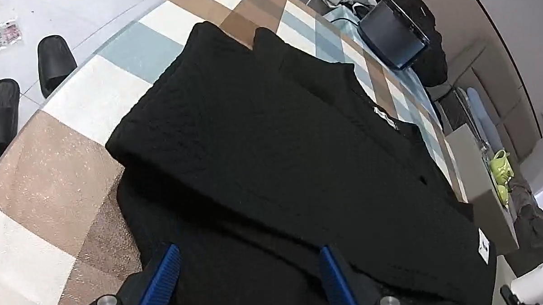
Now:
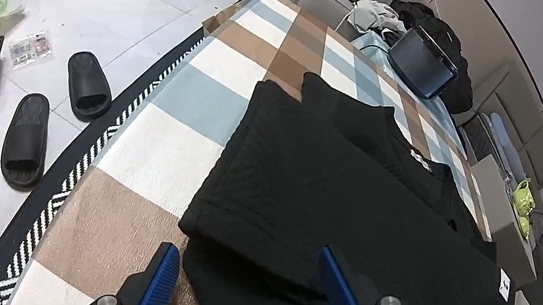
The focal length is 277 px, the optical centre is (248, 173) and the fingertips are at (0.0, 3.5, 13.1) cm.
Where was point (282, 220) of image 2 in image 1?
[211, 143]
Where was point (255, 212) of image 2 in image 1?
[178, 130]
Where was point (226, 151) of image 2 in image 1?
[157, 82]
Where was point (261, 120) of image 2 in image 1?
[194, 54]
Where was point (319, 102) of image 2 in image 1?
[270, 53]
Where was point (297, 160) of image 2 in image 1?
[232, 91]
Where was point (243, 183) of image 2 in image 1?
[169, 104]
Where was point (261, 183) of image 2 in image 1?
[187, 105]
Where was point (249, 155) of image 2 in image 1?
[178, 82]
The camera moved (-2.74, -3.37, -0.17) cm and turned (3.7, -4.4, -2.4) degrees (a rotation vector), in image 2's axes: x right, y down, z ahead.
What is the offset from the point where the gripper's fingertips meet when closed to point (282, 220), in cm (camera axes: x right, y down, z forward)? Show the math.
Match in image 1: (211, 143)
Lens distortion: small
With the camera's turn undone = (211, 143) rotated by (-3.7, 4.4, 2.4) degrees = (234, 160)
Shift in y = 160 − 220 = -60 px
Pixels from centre = 160 − 173 = -13 px
Depth = (focal length × move down − pixels from centre × move ahead) ÷ shift = (277 × (-3.37) − (-13) × (-0.17)) ÷ (-60) = (-933.49 − 2.21) ÷ (-60) = -935.7 ÷ (-60) = 15.6 cm
Right of the camera = (x − centre x) × depth ÷ focal length = (282 − 248) × 15.6 ÷ 277 = 1.9 cm
Down from the camera = (y − centre y) × depth ÷ focal length = (220 − 173) × 15.6 ÷ 277 = 2.6 cm
Offset = (right, down, depth) − fingertips = (1.9, 2.6, 15.6) − (0.0, 3.5, 13.1) = (1.9, -0.9, 2.5) cm
Between the fingers? no
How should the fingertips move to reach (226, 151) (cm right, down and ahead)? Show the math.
Match in image 1: (157, 82)
Lens distortion: too large to triangulate
Estimated depth ≈ 17.1 cm
Right of the camera = (x − centre x) × depth ÷ focal length = (226 − 248) × 17.1 ÷ 277 = -1.4 cm
Down from the camera = (y − centre y) × depth ÷ focal length = (151 − 173) × 17.1 ÷ 277 = -1.4 cm
Offset = (right, down, depth) − fingertips = (-1.4, -1.4, 17.1) − (0.0, 3.5, 13.1) = (-1.4, -4.9, 4.0) cm
Between the fingers? no
